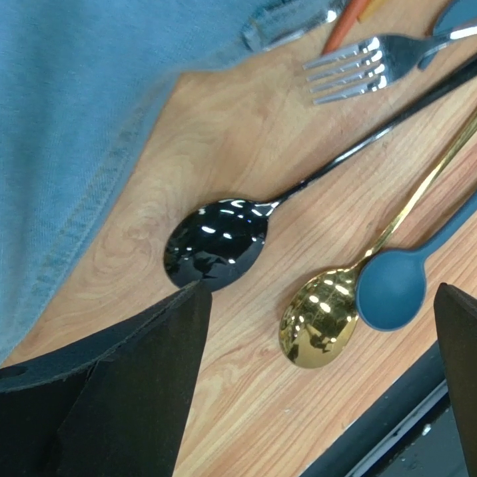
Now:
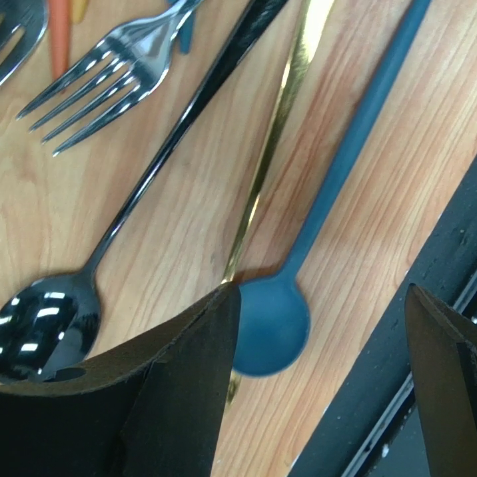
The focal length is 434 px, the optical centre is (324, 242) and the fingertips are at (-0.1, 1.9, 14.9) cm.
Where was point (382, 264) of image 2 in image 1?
out of view
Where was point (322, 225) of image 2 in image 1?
[462, 224]
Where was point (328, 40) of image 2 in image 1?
out of view
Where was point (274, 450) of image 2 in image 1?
[338, 410]
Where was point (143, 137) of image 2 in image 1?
[362, 117]
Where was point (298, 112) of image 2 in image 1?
[476, 136]
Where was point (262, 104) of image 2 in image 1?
[454, 123]
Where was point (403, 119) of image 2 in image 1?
out of view
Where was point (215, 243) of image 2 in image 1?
[376, 213]
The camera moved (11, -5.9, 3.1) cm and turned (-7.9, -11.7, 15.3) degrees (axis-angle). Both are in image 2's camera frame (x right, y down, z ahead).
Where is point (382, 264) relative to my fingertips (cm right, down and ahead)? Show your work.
Same point in image 1: out of view, so can't triangulate
Depth by eye ≈ 19.1 cm
Right of the camera = (x - centre x) * depth / focal length = (382 - 324) * 19.1 / 434 = 2.6 cm
Down from the camera = (y - centre y) * depth / focal length = (264 - 242) * 19.1 / 434 = 1.0 cm
From the fingertips = (right, down, depth) - fingertips = (2.6, 1.0, 19.1) - (-0.1, 1.9, 14.9) = (2.7, -0.9, 4.2) cm
Between the fingers? no
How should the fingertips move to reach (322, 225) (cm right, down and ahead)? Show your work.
Same point in image 1: (462, 224)
Lens distortion: small
With the camera's turn undone = (462, 224) rotated by (7.9, 11.7, -15.3) degrees = (552, 106)
Parallax in x = 552 - 322 = 230 px
Pixels from centre = 552 - 324 = 228 px
Depth = (focal length * move right - pixels from centre * move ahead) / parallax = (434 * 11 - 228 * 3.1) / 230 = (4774 - 706.8) / 230 = 4067.2 / 230 = 17.7 cm
Right of the camera = (x - centre x) * depth / focal length = (322 - 324) * 17.7 / 434 = -0.1 cm
Down from the camera = (y - centre y) * depth / focal length = (225 - 242) * 17.7 / 434 = -0.7 cm
From the fingertips = (right, down, depth) - fingertips = (-0.1, -0.7, 17.7) - (-0.1, 1.9, 14.9) = (0.0, -2.6, 2.8) cm
Between the fingers? no
